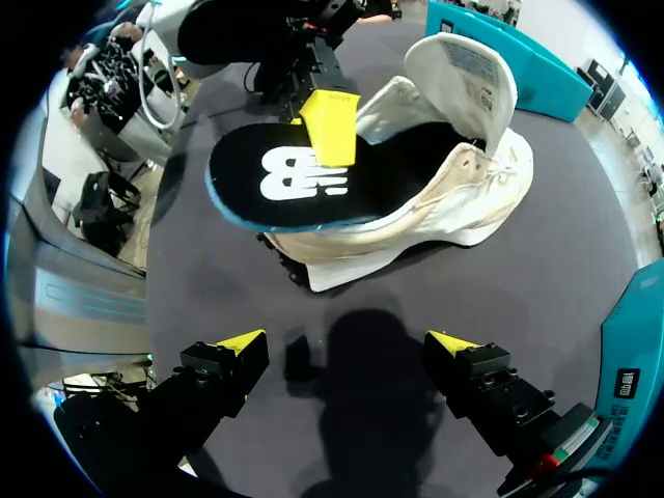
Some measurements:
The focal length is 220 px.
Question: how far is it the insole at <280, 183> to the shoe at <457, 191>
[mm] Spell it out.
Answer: Ninety-six millimetres

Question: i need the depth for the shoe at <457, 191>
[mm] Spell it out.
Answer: One hundred twelve millimetres

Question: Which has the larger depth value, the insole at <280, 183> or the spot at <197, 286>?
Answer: The spot at <197, 286>

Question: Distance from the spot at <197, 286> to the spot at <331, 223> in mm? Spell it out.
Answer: Two hundred one millimetres

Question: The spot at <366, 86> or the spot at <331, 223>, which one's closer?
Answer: The spot at <331, 223>

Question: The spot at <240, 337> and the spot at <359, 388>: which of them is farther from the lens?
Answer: The spot at <359, 388>

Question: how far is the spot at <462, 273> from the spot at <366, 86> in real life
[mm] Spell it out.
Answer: Three hundred nine millimetres

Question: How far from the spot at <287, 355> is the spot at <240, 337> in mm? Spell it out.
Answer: One hundred three millimetres

